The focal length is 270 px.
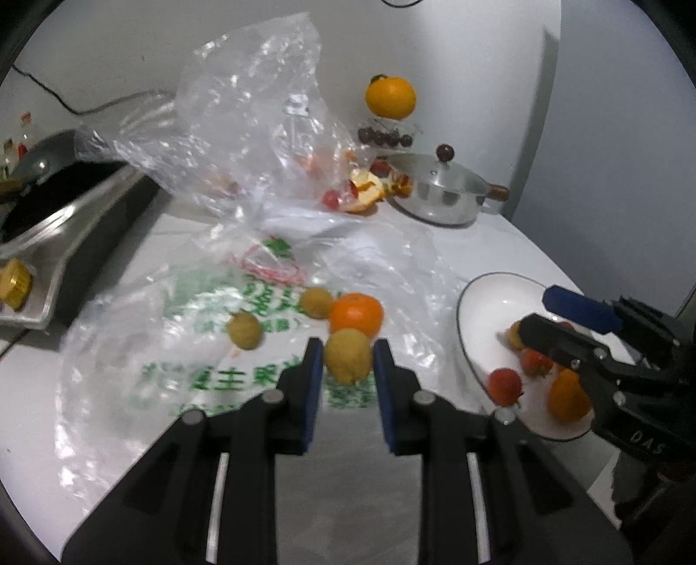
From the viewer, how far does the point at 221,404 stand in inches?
5.69

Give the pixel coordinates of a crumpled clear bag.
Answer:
(244, 117)

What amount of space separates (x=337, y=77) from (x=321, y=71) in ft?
0.121

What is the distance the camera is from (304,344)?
19.1cm

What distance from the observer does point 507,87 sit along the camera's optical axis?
500 mm

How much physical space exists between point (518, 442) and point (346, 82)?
610 mm

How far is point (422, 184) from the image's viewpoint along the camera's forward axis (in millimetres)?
325

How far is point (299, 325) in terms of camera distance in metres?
0.204

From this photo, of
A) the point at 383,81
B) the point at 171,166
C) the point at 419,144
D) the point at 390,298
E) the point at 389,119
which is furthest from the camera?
the point at 419,144

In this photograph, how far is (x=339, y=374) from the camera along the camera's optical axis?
0.365 ft

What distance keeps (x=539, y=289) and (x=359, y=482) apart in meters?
0.247

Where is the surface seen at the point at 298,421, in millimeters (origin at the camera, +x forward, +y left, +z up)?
(71, 14, -42)

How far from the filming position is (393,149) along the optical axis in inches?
18.07

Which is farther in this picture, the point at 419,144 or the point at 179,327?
the point at 419,144

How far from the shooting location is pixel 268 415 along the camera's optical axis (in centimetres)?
7.0

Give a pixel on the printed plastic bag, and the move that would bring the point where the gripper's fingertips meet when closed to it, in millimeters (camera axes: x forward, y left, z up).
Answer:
(196, 348), offset (42, 111, -16)

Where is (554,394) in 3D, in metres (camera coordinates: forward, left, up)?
(0.141, -0.159, -0.087)

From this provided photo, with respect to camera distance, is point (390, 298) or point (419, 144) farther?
point (419, 144)

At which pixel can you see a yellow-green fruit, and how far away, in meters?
(347,355), 0.110 meters
